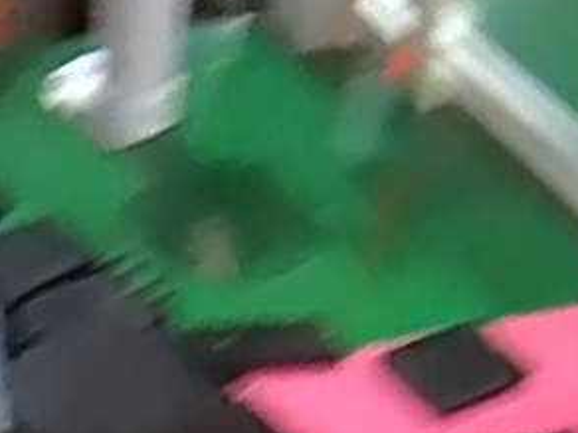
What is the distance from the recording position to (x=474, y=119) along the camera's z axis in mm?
748

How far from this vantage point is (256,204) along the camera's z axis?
647 mm

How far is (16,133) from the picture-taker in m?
0.677

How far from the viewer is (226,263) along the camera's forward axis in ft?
2.003

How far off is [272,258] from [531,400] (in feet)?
0.428

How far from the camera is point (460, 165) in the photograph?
0.723 m

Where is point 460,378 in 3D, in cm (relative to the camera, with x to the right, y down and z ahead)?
(6.6, 6.2, 55.3)

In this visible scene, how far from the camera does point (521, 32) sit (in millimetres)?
1950

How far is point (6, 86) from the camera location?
697 millimetres

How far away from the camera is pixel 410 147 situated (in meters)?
0.734

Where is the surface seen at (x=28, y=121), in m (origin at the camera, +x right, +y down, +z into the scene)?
(-0.128, -0.047, 0.684)

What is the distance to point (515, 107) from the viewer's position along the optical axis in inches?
29.91

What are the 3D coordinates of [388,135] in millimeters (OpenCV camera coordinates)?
(52, -43, 743)
